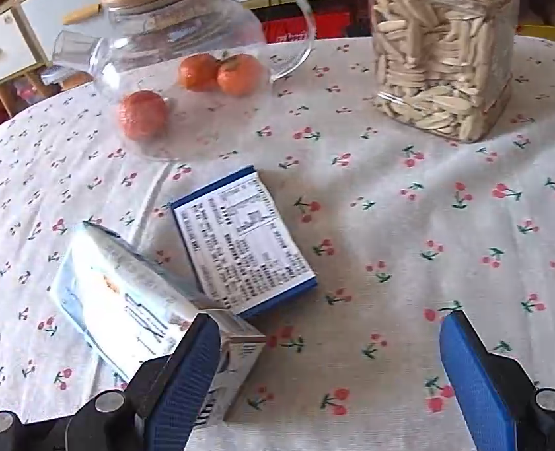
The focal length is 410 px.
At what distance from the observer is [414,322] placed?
0.19m

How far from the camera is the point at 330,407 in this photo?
0.17 m

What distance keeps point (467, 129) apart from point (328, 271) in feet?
0.44

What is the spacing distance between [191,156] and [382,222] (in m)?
0.15

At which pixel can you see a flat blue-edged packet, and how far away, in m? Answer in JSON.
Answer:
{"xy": [243, 242], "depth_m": 0.217}

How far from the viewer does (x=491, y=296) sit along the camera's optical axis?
0.18 meters

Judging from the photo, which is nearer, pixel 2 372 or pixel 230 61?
pixel 2 372

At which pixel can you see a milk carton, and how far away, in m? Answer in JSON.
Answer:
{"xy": [141, 311], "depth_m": 0.174}

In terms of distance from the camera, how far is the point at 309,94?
0.32 m

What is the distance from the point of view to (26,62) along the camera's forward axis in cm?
94.1

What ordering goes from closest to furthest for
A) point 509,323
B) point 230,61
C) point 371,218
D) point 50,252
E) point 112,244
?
point 509,323 → point 112,244 → point 371,218 → point 50,252 → point 230,61

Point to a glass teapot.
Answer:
[180,47]

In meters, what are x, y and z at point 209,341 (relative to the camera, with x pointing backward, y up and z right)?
(-0.110, -0.032, -0.019)

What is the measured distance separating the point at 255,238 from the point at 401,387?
0.349 feet

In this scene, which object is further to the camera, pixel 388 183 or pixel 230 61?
pixel 230 61

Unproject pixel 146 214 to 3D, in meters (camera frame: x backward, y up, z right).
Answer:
(-0.265, 0.007, -0.089)

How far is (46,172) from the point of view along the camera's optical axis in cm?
34.5

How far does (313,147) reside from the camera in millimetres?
278

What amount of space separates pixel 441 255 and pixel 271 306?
0.09 meters

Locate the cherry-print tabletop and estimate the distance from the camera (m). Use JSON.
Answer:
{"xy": [537, 245], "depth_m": 0.191}

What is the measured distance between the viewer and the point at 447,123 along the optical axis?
0.806 feet
